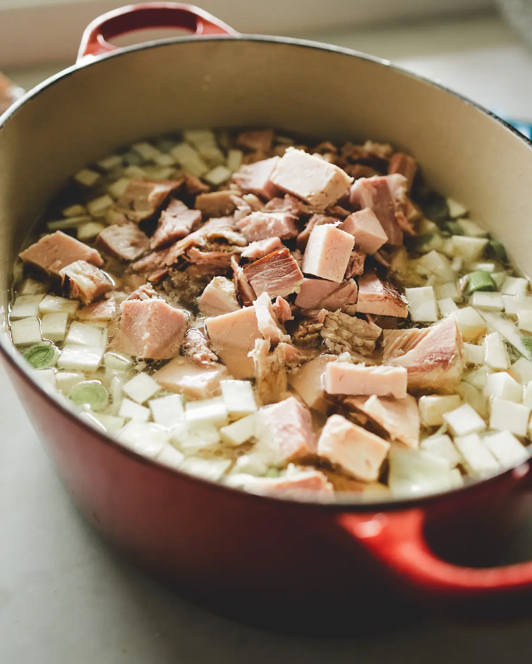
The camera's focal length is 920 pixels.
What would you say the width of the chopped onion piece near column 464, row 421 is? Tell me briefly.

I'd say 1.6 cm.

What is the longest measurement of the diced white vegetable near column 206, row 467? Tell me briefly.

I'd put the diced white vegetable near column 206, row 467 at 1.7 cm.

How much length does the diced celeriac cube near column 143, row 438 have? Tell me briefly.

1.8 cm end to end.

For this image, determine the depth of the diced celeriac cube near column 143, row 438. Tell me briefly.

The depth is 33.7 cm.

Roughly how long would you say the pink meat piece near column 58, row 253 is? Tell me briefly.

It comes to about 3.4 cm.

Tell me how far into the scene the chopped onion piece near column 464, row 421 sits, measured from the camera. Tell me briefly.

Roughly 35.1 cm from the viewpoint.

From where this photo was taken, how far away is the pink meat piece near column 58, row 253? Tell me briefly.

I'd estimate 39.8 cm.

